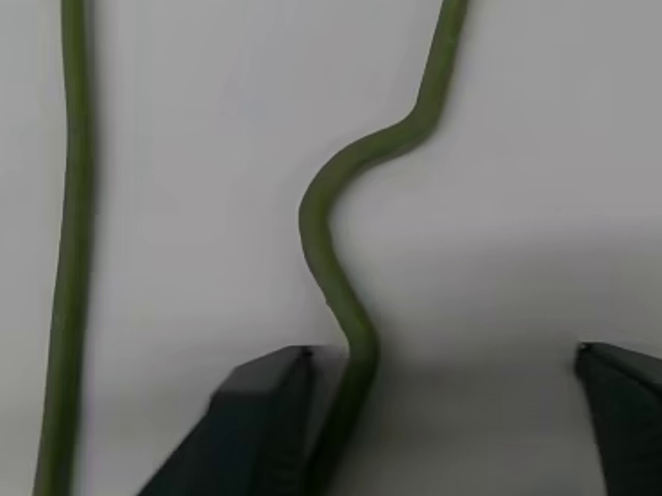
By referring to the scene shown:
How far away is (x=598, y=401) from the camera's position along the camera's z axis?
88 mm

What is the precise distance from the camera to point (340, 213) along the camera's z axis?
0.106m

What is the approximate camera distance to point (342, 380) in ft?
0.319

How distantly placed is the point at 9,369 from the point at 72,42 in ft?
0.172

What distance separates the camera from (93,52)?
0.391ft

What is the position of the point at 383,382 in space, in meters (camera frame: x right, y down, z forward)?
(0.008, 0.019, 0.099)

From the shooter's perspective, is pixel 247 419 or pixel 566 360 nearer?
pixel 247 419

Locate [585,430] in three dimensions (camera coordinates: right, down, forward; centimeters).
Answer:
(3.6, 2.6, 9.5)

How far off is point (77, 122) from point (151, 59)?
0.016 metres

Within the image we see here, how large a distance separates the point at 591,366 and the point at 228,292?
0.052 meters

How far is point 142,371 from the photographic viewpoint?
4.04 inches

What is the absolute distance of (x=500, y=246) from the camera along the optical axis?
0.338 ft

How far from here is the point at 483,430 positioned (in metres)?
0.096

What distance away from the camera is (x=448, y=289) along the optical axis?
4.00 inches

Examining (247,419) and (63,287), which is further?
(63,287)

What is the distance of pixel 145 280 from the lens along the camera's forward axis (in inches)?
4.18

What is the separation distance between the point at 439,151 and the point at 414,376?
0.034 meters

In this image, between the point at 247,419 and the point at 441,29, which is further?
the point at 441,29

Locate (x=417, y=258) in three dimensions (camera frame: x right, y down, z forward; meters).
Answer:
(0.013, 0.002, 0.103)

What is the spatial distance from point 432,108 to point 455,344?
0.036 m

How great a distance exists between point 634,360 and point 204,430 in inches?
2.08
